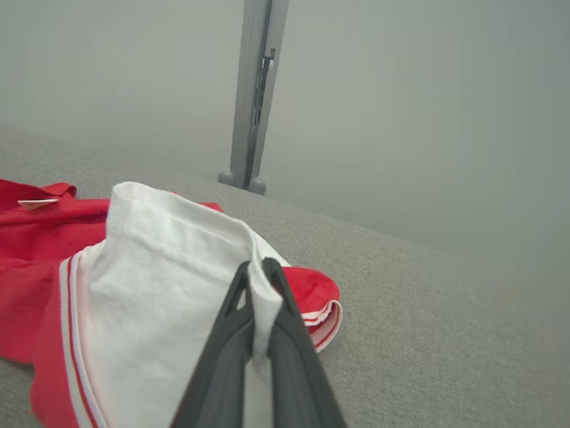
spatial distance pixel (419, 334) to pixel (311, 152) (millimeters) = 448
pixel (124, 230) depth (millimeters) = 129
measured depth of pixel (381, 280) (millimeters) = 321
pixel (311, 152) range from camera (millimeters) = 650
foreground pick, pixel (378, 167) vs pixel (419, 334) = pixel (419, 334)
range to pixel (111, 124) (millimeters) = 722
